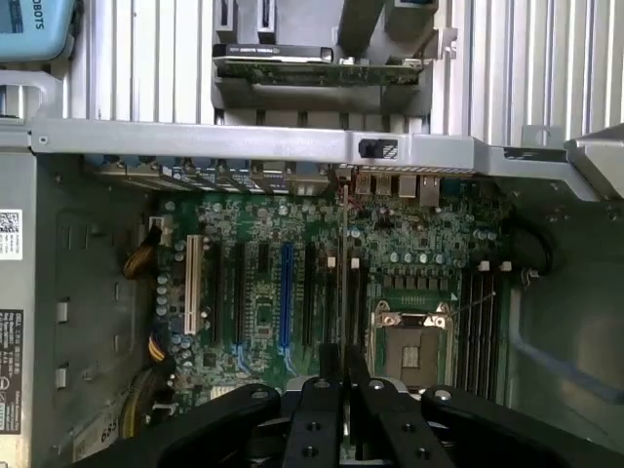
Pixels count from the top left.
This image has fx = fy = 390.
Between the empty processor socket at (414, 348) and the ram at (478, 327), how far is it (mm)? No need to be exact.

62 mm.

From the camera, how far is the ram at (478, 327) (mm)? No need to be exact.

353 mm.

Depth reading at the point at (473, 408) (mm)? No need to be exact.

94 mm.

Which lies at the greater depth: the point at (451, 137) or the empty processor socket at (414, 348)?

The empty processor socket at (414, 348).

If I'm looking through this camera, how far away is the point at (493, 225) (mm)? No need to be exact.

353 mm.

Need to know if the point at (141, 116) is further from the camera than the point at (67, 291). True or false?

True.

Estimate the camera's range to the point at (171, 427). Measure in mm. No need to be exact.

84 mm.

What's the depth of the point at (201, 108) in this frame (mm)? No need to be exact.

361 mm.

